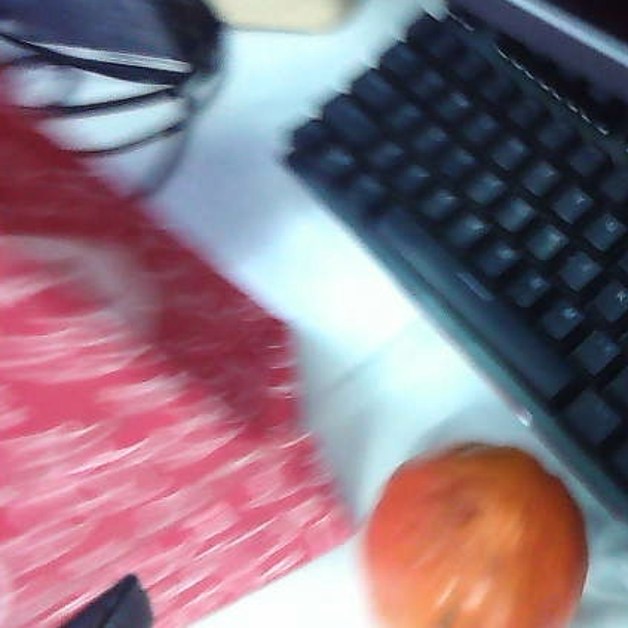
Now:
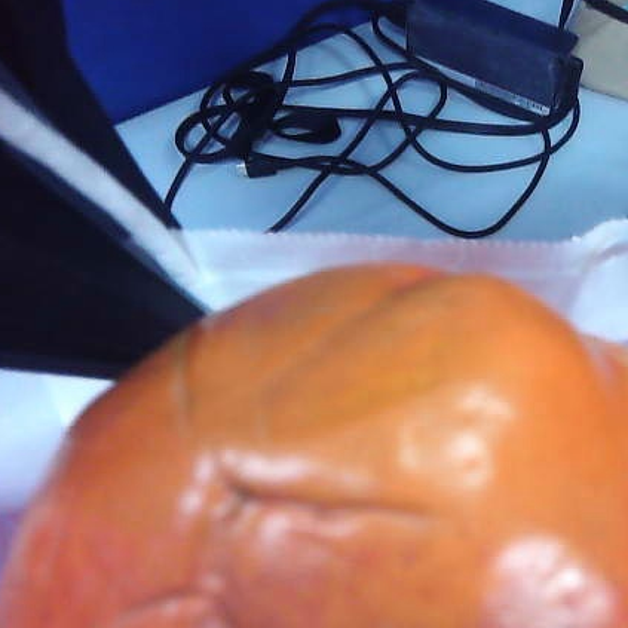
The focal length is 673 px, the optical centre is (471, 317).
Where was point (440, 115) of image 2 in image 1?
[76, 101]
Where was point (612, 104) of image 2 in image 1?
[269, 40]
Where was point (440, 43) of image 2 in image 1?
[43, 21]
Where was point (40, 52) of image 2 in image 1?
out of view
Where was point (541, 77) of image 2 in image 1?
[149, 28]
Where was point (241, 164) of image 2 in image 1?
out of view
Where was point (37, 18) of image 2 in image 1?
out of view
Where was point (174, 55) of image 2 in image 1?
out of view
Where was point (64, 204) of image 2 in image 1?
out of view
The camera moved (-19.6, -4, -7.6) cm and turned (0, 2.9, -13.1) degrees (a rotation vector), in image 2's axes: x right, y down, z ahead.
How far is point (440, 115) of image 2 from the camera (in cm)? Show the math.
Match in image 1: (76, 101)
Lens distortion: small
Without the rotation = (76, 101) rotated by (0, -2.9, 13.1) degrees = (91, 4)
Shift in x = 91 - 440 = -349 px
Pixels from centre = 91 - 471 = -380 px
Depth = (focal length × move right - pixels from centre × move ahead) / shift = (673 × (-19.6) - (-380) × (-7.6)) / (-349) = (-13190.8 - 2888) / (-349) = -16078.8 / (-349) = 46.1 cm
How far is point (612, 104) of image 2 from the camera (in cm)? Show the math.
Match in image 1: (269, 40)
Lens distortion: small
Without the rotation = (269, 40) rotated by (0, -2.9, 13.1) degrees = (301, -7)
Shift in x = 301 - 612 = -311 px
Pixels from centre = 301 - 471 = -170 px
Depth = (focal length × move right - pixels from centre × move ahead) / shift = (673 × (-19.6) - (-170) × (-7.6)) / (-311) = (-13190.8 - 1292) / (-311) = -14482.8 / (-311) = 46.6 cm
